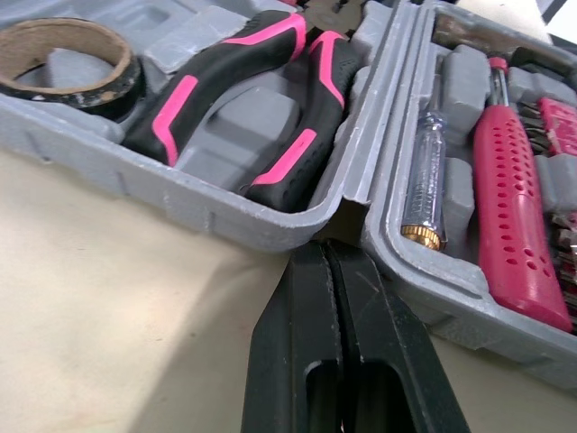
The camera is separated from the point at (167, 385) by 3.0 inches.
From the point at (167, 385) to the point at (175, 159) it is 2.2 inches.
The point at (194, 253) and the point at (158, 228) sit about 0.5 inches from each other.
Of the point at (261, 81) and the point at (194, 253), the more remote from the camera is the point at (261, 81).
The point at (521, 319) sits 3.2 inches from the camera.
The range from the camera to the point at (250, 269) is 3.7 inches.
